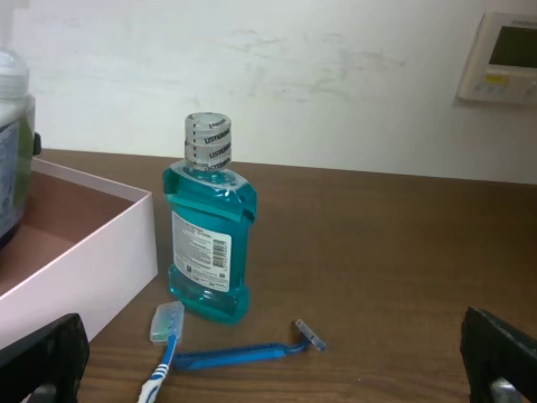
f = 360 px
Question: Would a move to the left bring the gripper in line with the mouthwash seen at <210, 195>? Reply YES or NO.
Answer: YES.

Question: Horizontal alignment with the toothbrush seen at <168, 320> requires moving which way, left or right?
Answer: Left.

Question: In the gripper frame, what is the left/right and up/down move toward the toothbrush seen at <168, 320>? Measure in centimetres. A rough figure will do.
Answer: 8 cm to the left, 15 cm down.

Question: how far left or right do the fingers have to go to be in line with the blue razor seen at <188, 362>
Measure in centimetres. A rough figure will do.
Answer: 5 cm to the left.

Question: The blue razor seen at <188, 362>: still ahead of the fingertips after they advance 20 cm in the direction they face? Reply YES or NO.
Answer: NO.

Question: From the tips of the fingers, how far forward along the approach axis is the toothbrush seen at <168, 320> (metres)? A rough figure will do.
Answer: 0.16 m.

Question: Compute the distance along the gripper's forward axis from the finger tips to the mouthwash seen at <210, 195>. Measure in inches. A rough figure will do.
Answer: 6 in.

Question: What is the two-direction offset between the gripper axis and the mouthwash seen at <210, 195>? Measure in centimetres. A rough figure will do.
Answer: 4 cm to the left, 3 cm down.

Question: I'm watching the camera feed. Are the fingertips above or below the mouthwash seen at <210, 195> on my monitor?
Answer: Below.

